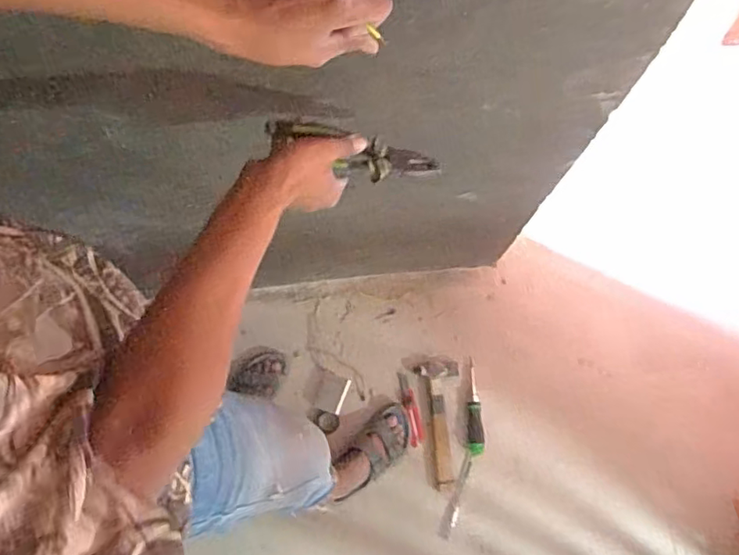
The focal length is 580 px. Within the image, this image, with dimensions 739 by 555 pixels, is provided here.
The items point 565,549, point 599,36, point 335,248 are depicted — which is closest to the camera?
point 599,36

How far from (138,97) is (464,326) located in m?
1.044

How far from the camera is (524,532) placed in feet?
4.449

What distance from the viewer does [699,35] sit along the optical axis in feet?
5.243

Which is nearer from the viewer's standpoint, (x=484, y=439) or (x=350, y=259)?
(x=350, y=259)

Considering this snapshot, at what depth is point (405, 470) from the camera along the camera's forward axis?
1.402m

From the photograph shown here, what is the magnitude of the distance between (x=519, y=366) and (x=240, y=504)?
96.0 centimetres

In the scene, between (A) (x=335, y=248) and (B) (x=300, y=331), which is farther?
(B) (x=300, y=331)

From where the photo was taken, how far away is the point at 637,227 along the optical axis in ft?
5.618

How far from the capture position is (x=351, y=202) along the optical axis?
3.178 feet

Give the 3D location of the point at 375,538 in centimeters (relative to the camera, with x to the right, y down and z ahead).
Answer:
(1.4, 64.6, 144.4)

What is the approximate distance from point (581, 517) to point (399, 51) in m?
1.194

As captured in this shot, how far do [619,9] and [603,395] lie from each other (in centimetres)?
109.9

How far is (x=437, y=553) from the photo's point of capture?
54.31 inches

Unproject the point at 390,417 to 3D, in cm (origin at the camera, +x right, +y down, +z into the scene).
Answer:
(5.2, 33.8, 140.9)

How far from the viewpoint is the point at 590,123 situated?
2.475 feet

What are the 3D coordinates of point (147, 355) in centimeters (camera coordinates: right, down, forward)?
(-16.0, 5.6, 42.1)

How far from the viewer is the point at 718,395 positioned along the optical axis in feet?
4.679

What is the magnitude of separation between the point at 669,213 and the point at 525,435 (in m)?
0.815

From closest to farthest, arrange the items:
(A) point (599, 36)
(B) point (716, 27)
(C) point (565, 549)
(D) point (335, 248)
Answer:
1. (A) point (599, 36)
2. (D) point (335, 248)
3. (C) point (565, 549)
4. (B) point (716, 27)

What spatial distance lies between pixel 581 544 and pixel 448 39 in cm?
121.4

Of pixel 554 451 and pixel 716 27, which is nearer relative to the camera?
pixel 554 451

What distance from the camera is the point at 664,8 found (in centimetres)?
54.9
